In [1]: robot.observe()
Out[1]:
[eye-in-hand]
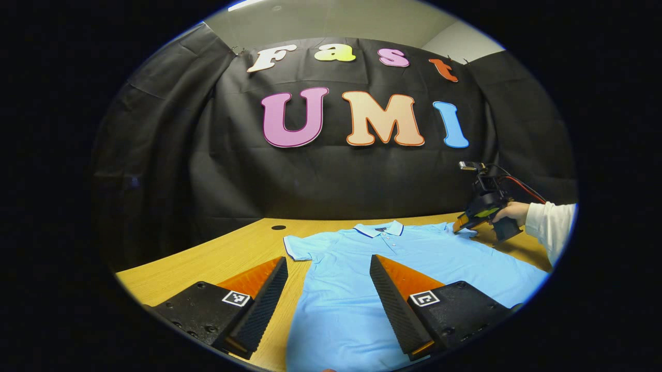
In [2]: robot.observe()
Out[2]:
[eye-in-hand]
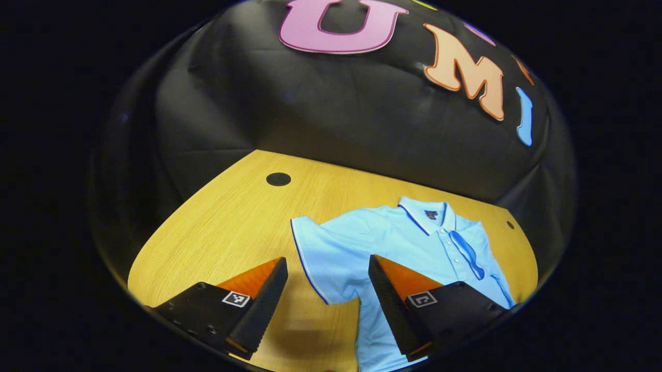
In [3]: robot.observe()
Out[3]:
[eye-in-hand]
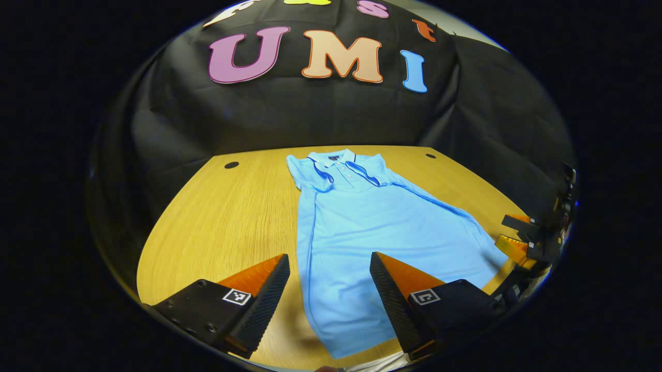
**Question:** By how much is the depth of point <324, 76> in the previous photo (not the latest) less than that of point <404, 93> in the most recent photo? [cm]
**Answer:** 28.0 centimetres

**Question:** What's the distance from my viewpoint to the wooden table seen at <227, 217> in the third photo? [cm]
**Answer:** 27.4 centimetres

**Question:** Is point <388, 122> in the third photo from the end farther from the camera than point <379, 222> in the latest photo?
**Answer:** Yes

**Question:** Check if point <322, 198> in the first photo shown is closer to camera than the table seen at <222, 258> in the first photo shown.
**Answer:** No

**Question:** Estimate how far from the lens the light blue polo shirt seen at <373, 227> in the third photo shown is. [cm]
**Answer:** 27.3 centimetres

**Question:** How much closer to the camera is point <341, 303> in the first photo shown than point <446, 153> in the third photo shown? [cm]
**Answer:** 54.3 centimetres

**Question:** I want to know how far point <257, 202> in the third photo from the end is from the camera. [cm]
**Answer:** 67.6 centimetres

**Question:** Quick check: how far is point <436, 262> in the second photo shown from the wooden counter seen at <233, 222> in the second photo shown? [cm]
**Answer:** 32.9 centimetres

